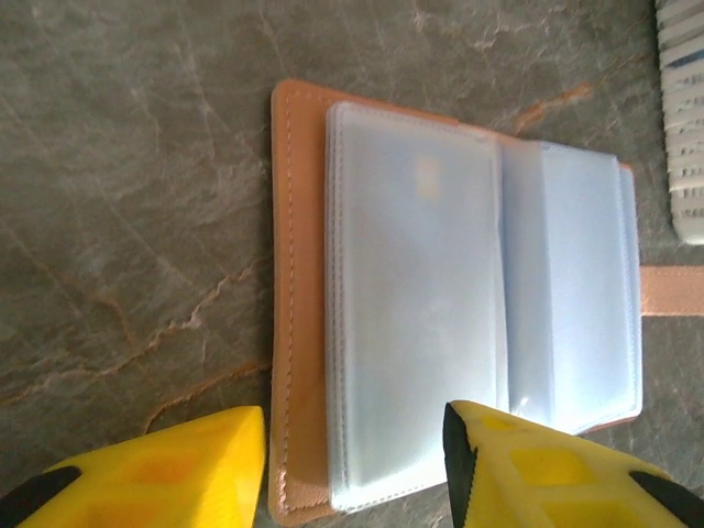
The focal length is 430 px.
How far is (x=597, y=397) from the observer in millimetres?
151

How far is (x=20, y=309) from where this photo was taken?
3.11 inches

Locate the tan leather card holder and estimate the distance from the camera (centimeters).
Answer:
(457, 290), 11.8 centimeters

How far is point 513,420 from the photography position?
0.259ft

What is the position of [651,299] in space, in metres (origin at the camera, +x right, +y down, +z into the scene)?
(0.137, 0.016, 0.192)

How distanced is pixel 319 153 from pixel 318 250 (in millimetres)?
23

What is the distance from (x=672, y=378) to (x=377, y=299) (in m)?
0.180

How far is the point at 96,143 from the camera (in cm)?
8.6

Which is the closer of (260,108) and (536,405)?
(260,108)

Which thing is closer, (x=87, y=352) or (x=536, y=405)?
(x=87, y=352)

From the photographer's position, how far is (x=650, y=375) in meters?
0.191

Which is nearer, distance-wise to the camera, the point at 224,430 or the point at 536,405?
the point at 224,430

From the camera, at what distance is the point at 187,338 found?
0.094 meters

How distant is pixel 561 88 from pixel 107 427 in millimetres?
182

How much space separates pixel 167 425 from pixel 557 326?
0.118 m

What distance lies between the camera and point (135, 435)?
0.088 metres

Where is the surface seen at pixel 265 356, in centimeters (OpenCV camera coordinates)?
(-1.9, 2.2, 10.2)

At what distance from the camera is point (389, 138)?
10.9cm
